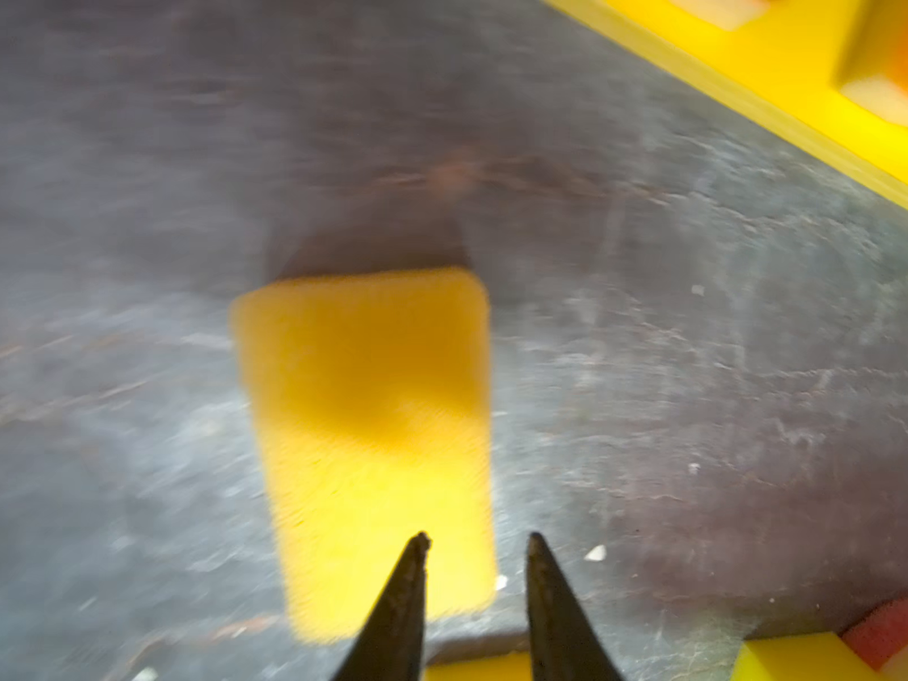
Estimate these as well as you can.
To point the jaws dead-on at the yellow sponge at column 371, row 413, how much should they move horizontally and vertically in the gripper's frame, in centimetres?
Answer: 2.9 centimetres left and 2.0 centimetres up
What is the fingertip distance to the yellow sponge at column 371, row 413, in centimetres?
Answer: 4.5 centimetres
